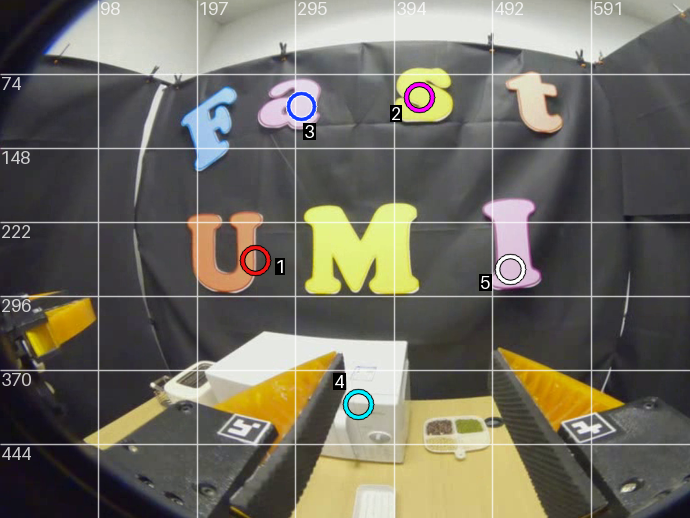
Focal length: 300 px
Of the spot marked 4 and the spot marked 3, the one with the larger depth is the spot marked 3.
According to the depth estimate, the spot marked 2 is 0.825 metres from the camera.
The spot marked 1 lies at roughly 0.987 metres from the camera.
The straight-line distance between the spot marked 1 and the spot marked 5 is 0.852 metres.
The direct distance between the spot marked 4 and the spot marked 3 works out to 1.016 metres.
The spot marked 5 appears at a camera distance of 0.808 metres.
